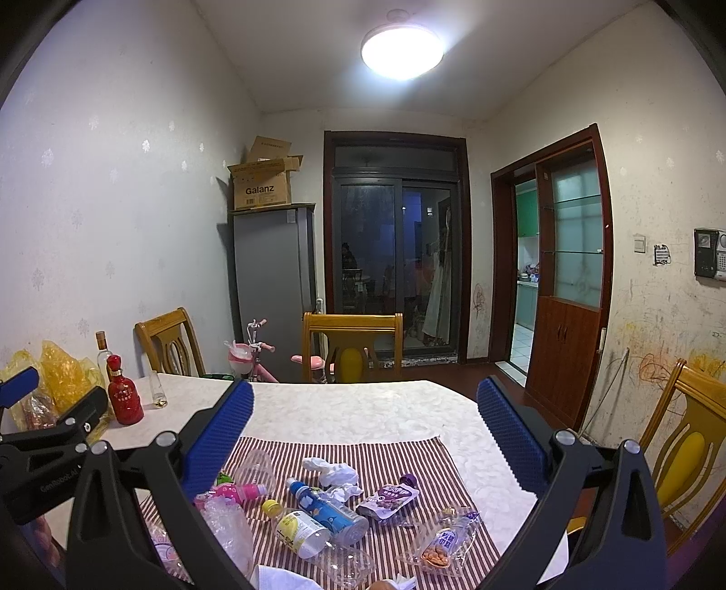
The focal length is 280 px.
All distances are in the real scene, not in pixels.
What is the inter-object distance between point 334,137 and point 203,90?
4.986ft

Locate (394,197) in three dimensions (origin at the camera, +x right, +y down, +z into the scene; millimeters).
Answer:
(284, -1059, 2749)

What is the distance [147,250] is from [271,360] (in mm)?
1272

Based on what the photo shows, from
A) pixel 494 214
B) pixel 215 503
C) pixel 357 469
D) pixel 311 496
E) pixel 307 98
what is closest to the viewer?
pixel 215 503

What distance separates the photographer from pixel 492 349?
291.0 centimetres

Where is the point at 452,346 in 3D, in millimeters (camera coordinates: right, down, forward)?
(980, 536, 3062)

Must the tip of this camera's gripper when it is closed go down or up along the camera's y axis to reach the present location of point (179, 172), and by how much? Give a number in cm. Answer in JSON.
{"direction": "up", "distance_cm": 74.1}

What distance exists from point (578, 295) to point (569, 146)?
114.3 cm

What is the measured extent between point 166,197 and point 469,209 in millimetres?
2684

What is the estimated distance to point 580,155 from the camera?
4.640ft

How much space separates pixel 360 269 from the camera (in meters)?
2.86

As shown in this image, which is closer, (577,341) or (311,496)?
(311,496)

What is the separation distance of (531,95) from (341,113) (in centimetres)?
189.3

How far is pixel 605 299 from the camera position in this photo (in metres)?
1.26

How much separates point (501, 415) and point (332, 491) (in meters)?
0.43

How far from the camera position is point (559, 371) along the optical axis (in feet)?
5.63

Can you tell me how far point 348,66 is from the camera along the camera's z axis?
165.7cm

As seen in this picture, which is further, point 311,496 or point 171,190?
point 171,190

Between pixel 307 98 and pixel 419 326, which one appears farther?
pixel 419 326

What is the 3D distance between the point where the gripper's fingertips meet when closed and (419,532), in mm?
392

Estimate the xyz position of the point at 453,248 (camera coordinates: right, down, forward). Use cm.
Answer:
(94.1, -55.8, 290.2)

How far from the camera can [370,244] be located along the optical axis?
2.82 m

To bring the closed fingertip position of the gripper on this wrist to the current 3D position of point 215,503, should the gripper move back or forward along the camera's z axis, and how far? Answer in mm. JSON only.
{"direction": "forward", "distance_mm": 157}

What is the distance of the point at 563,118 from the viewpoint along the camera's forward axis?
1357 millimetres

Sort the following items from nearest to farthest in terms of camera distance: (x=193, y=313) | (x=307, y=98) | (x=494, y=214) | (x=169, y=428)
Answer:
(x=169, y=428) → (x=193, y=313) → (x=307, y=98) → (x=494, y=214)

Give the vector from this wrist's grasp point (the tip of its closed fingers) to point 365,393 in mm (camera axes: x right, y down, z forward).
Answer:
(-3, 252, 695)

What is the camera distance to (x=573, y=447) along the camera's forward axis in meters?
0.06
